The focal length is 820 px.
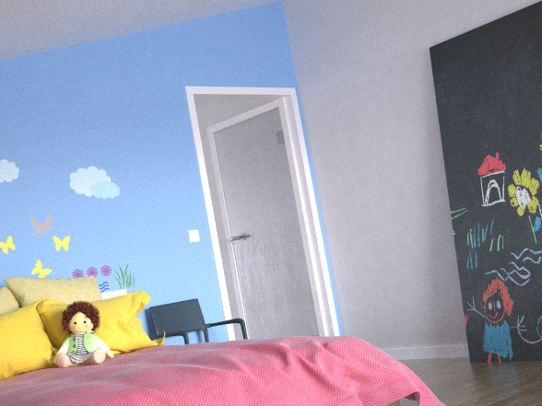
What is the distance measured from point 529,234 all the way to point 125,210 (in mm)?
2449

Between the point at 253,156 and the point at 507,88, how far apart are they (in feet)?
7.56

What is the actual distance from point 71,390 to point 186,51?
11.2 ft

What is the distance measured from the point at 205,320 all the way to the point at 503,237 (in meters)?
1.97

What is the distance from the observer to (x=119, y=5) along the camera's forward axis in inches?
180

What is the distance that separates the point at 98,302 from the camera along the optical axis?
427cm

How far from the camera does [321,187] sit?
6241mm

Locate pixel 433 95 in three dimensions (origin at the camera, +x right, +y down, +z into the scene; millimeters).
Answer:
(1057, -701, 5400)

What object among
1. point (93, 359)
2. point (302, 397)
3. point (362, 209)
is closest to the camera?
point (302, 397)

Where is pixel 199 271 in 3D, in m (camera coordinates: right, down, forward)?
(-0.48, 0.46, 5.46)

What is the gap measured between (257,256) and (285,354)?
3538 millimetres

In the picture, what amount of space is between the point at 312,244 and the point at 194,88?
4.92 ft

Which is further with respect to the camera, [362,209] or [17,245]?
[362,209]

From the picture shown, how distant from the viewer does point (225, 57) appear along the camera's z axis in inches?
234

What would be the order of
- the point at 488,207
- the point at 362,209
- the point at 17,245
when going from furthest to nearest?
the point at 362,209
the point at 488,207
the point at 17,245

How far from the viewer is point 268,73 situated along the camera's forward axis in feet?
20.3

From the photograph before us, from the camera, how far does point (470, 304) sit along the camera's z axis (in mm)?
5063

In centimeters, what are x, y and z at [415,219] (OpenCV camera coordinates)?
(98, 11, 559)

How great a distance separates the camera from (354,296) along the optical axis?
6.07 m

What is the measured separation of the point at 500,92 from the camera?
16.2 ft

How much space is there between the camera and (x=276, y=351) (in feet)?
10.3

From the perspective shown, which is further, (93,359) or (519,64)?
(519,64)

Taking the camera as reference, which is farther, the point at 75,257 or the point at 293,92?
the point at 293,92
